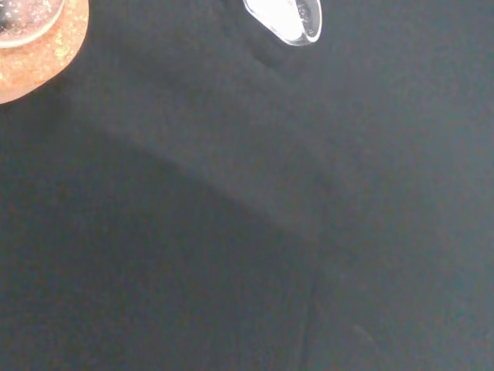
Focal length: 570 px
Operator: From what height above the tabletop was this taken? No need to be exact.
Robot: It's 9 inches up.
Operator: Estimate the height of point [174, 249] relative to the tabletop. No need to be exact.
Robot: It's 0 inches up.
